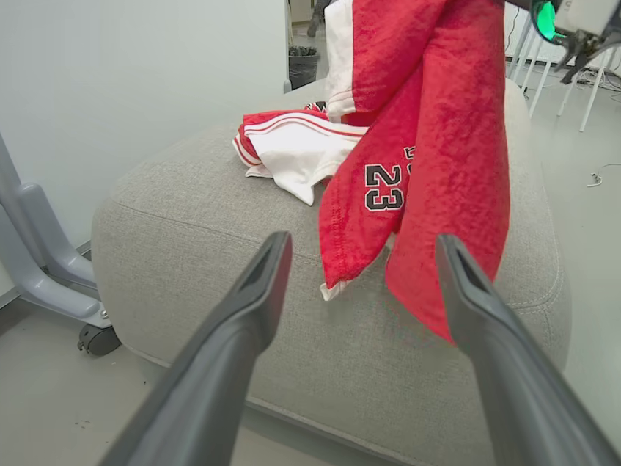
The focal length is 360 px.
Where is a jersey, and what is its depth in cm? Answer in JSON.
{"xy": [447, 119], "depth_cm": 24.0}
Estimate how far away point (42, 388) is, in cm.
52.5
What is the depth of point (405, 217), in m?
0.264
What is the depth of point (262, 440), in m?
0.498
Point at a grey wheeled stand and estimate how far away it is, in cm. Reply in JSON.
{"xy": [30, 265], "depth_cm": 59.2}
